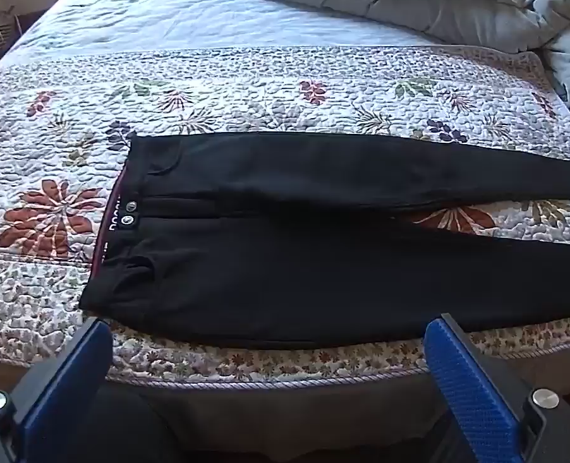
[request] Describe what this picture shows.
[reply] A pair of black pants lies flat on a quilted bedspread with a floral pattern, with two blue gripper fingers in the foreground.
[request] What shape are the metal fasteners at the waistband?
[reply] The metal fasteners are round.
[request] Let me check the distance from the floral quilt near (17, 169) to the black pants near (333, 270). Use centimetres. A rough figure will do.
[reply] 58
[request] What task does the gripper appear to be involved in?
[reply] It appears to be handling or folding laundry laid out on a bed.
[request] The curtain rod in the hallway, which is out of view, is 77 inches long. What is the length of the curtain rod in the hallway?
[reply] 77 inches
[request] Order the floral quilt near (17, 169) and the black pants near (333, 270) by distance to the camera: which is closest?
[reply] black pants
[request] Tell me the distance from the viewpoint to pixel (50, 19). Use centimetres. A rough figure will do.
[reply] 103
